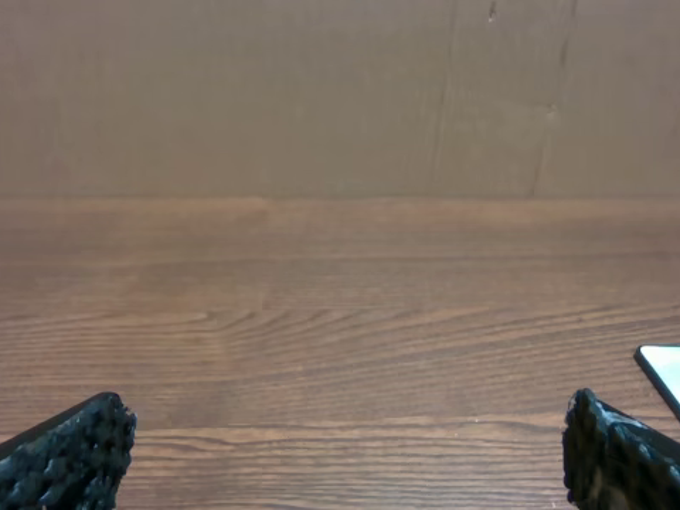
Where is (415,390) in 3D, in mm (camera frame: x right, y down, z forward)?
(54, 96, 326)

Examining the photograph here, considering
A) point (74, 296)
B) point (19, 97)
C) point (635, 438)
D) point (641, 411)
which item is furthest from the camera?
point (19, 97)

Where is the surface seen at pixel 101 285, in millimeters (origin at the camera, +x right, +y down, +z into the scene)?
(-224, 29, 437)

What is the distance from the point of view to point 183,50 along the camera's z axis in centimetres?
53.5

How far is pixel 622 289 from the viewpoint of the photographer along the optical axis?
1.439 ft

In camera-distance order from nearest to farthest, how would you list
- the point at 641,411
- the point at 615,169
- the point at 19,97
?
the point at 641,411
the point at 19,97
the point at 615,169

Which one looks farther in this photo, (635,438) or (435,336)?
(435,336)

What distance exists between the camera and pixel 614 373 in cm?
34.1

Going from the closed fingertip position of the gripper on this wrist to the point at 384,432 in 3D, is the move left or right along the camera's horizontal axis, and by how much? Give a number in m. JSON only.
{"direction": "right", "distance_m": 0.027}

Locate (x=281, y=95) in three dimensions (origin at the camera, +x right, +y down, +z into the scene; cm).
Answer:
(-7.1, -19.4, 56.4)

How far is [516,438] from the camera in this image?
0.29 metres

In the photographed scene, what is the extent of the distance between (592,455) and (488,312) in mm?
331

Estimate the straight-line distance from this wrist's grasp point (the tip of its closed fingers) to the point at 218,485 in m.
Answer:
0.21

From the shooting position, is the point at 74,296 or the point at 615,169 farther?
the point at 615,169

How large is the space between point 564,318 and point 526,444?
0.503ft

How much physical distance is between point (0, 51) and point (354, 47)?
40.3cm

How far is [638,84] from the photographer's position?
572 millimetres

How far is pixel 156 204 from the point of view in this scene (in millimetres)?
595

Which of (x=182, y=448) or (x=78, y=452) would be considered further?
(x=182, y=448)

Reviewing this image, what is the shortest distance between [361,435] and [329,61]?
430mm

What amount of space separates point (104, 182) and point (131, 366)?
351 mm

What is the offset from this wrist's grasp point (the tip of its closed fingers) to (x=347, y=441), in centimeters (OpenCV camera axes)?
(0.3, 8.4, 19.5)

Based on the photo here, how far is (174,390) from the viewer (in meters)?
0.33

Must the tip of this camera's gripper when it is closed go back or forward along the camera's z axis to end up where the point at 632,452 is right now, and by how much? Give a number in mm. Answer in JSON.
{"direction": "back", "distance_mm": 22}

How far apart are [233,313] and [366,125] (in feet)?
1.02

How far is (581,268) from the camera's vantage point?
47.2 centimetres

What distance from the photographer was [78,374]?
33.8cm
